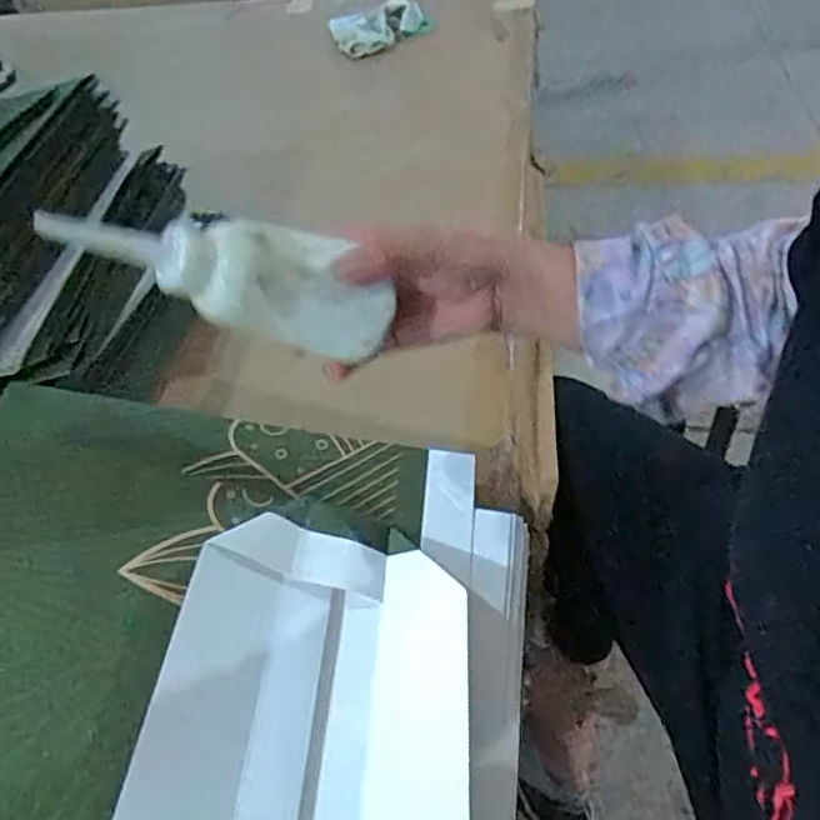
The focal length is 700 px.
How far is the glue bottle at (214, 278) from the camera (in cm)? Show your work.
Endpoints: (36, 210), (393, 321)
True span ≈ 17.9 cm
Span in the image = √((393 - 36)² + (321 - 210)²) = 374 px
Depth = focal length · true span / span in the image = 700 · 17.9 / 374 = 33.5 cm
